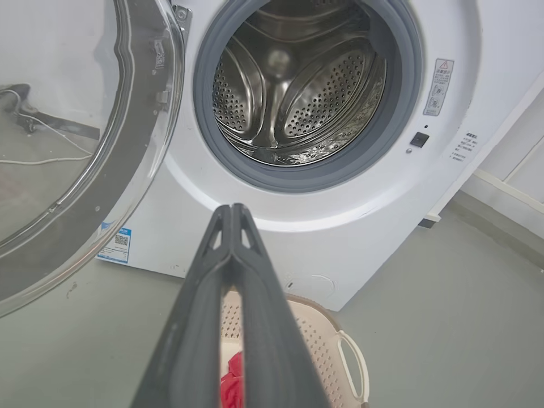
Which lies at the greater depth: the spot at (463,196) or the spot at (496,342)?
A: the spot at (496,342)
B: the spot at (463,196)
B
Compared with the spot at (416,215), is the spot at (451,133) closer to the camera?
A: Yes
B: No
A
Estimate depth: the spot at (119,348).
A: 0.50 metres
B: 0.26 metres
A
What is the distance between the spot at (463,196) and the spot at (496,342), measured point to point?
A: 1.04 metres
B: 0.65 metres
A
